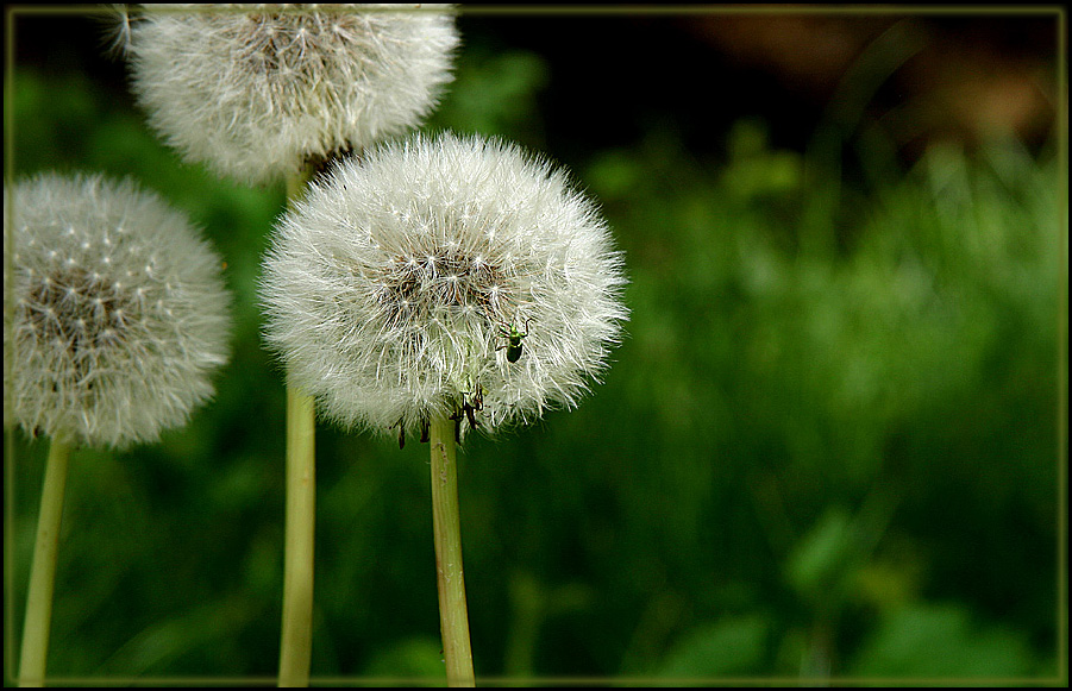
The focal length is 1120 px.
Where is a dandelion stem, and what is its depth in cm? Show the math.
Pixel: (298, 516)
Edges: (298, 684), (301, 170)
Size in the image = √((301 - 298)² + (684 - 170)²) = 514 px
Physical size ≈ 6.8 cm
Depth = focal length × physical size / size in the image = 1120 × 6.8 / 514 = 14.8 cm
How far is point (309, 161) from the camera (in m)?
0.15
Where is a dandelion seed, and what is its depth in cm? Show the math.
Pixel: (443, 288)
Edges: (261, 295), (621, 277)
Size in the image = √((621 - 261)² + (295 - 277)²) = 360 px
Physical size ≈ 4.6 cm
Depth = focal length × physical size / size in the image = 1120 × 4.6 / 360 = 14.3 cm
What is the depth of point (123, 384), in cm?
16.1
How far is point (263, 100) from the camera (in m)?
0.15
